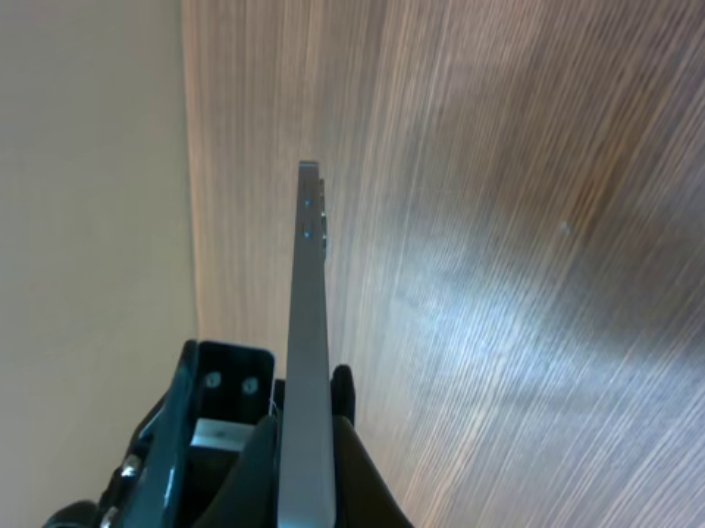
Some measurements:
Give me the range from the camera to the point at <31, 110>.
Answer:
14.5 in
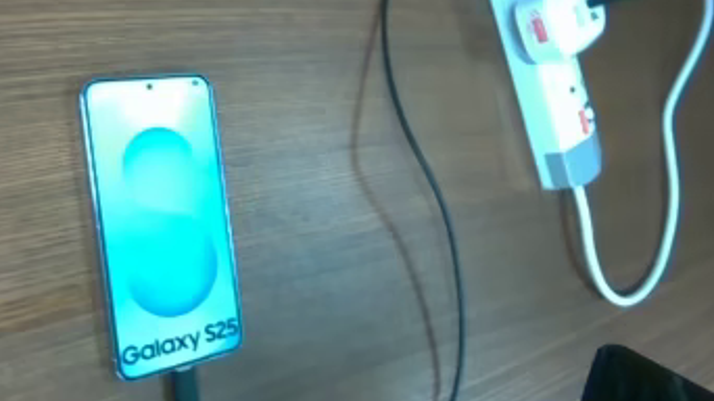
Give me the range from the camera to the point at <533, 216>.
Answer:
21.1 in
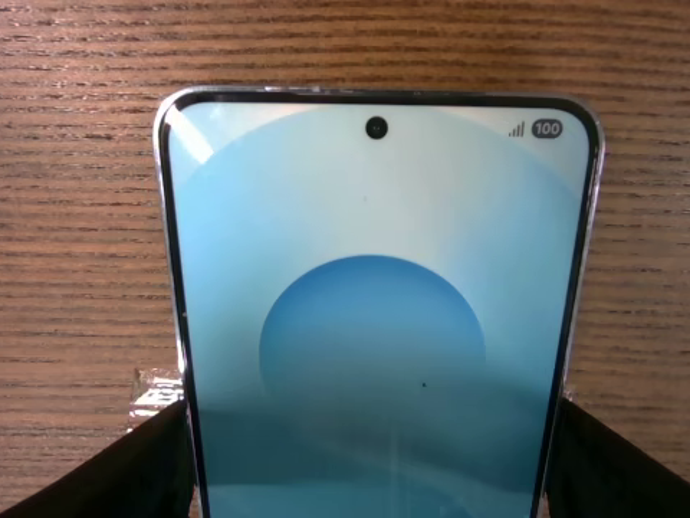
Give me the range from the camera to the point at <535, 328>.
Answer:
3.1 in
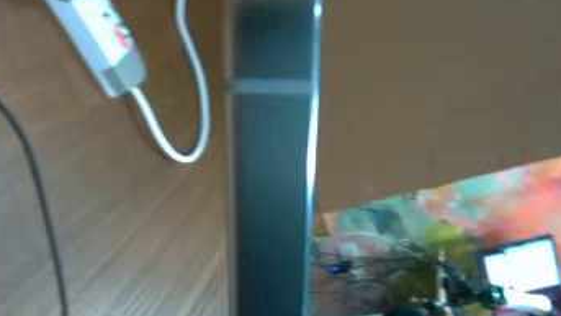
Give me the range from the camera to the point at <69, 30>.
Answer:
19.1 in
